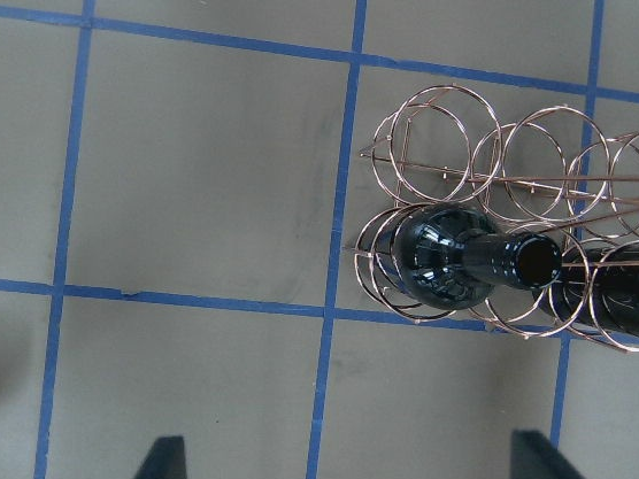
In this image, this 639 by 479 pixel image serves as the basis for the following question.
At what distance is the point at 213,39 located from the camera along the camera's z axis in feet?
1.590

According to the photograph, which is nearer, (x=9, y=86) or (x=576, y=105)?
(x=9, y=86)

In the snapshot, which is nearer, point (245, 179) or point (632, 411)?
point (245, 179)

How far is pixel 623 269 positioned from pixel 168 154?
0.381m

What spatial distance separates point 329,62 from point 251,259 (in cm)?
19.6

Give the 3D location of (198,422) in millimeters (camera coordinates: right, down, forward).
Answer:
(-112, 168, 487)

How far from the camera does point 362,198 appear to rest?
0.504m

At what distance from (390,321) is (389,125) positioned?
0.185m

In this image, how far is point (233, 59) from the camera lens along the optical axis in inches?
19.17

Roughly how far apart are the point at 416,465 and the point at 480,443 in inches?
2.64

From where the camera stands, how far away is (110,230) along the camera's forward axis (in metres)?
0.475

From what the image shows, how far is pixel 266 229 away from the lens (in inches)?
19.40

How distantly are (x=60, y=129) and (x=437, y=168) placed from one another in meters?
0.344

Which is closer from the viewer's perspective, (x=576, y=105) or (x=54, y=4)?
(x=54, y=4)

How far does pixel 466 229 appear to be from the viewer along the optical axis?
33.3 cm

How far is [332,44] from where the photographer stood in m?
0.499

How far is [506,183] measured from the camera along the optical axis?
51.9cm

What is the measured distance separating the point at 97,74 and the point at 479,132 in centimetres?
35.7

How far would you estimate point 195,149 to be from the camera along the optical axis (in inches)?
19.04

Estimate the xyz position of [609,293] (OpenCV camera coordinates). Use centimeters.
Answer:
(21.7, 4.0, 40.4)

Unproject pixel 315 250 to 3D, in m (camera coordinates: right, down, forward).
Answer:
(-0.004, 0.011, 0.499)
